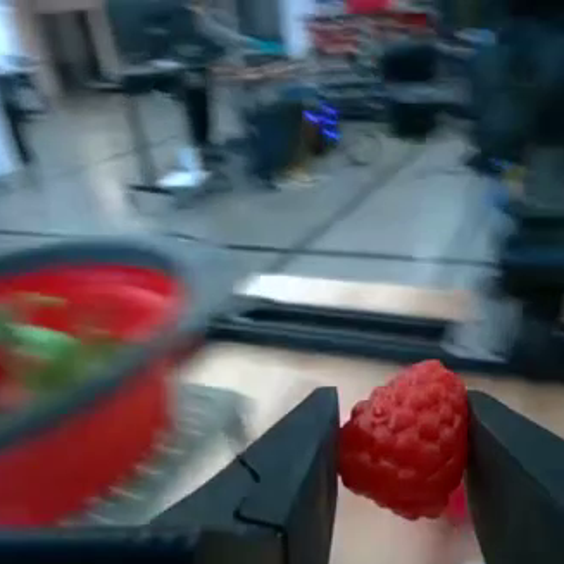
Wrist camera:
Input: Is the red raspberry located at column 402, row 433 lost if only the right half of the frame is kept?
Output: no
Input: Moving the red raspberry which way, right or left, would make it more off-centre in the picture?
Output: right
